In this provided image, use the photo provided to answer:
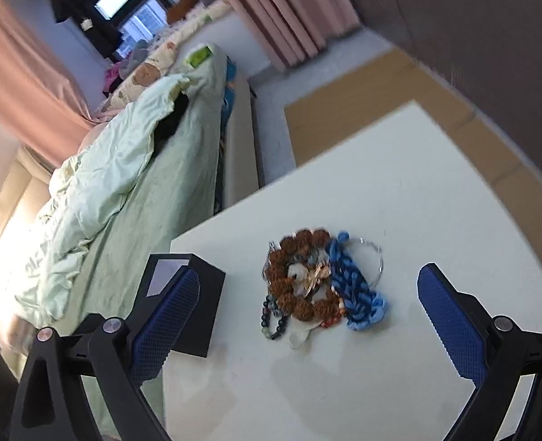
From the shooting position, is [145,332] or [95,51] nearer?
[145,332]

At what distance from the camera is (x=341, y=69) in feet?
4.192

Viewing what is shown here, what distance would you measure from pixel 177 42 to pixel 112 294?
156.8cm

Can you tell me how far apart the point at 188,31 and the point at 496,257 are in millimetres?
1848

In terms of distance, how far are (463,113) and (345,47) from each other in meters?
0.976

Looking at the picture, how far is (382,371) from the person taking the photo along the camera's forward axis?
0.193 metres

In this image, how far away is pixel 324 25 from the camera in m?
1.336

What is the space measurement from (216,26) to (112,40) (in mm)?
1035

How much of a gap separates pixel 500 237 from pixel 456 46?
781 millimetres

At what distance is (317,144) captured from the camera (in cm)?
108.8

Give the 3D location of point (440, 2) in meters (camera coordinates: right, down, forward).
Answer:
(0.473, -0.622, 0.496)

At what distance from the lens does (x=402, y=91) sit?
0.939 metres

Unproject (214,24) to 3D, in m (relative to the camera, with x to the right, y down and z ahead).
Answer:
(-0.389, -1.174, 1.365)

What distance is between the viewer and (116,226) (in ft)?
2.354

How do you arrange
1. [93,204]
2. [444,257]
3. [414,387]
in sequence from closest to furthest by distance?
[414,387], [444,257], [93,204]

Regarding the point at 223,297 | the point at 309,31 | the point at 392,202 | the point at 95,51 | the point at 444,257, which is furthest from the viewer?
the point at 95,51

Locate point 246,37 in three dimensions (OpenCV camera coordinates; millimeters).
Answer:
(-189, -1121, 1453)

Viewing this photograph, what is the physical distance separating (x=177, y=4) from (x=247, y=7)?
103.2cm

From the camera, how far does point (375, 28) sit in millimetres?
1206

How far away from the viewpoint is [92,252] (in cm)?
78.1

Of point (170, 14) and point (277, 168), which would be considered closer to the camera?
point (277, 168)

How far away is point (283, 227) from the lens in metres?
0.340

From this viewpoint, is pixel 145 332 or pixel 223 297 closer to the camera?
pixel 145 332
